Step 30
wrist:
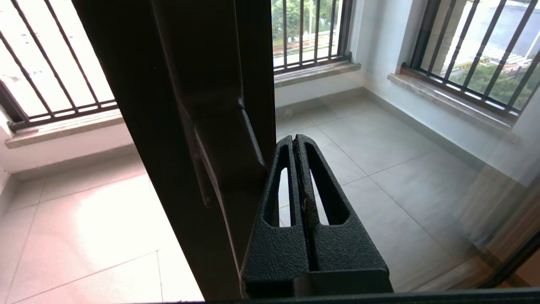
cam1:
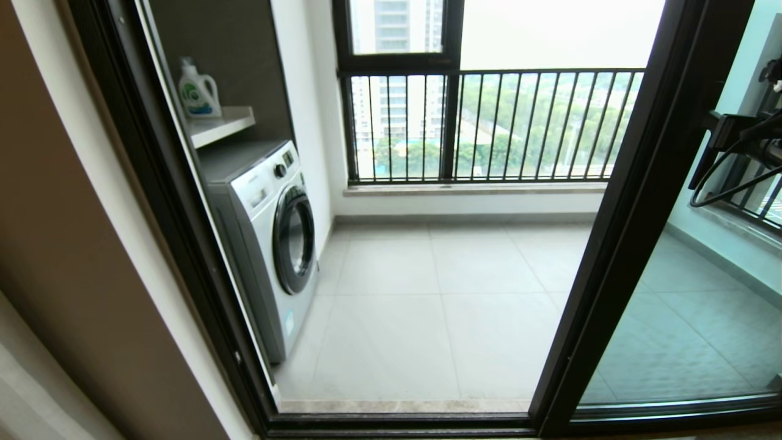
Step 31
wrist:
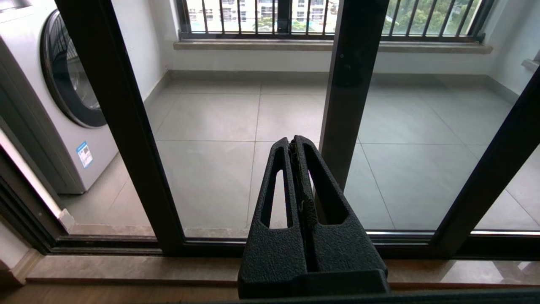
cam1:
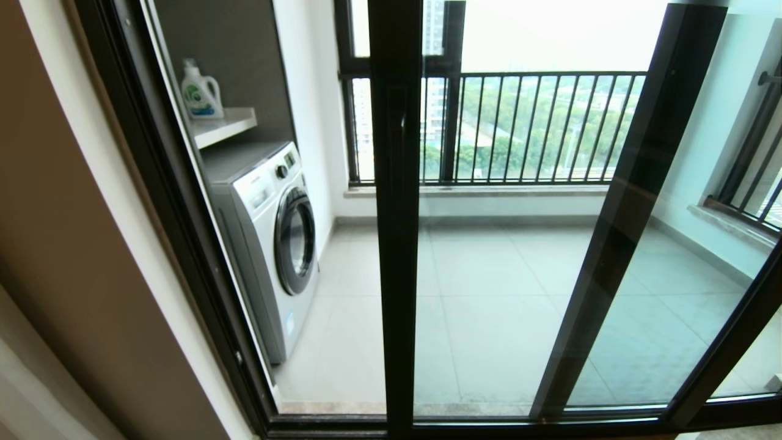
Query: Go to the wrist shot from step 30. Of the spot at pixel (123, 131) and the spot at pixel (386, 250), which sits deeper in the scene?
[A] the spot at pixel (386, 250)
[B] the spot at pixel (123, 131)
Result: B
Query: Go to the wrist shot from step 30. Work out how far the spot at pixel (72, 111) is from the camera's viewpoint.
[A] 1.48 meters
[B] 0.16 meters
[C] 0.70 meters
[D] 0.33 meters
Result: A
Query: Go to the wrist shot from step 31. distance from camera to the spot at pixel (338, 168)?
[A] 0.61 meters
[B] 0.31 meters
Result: A
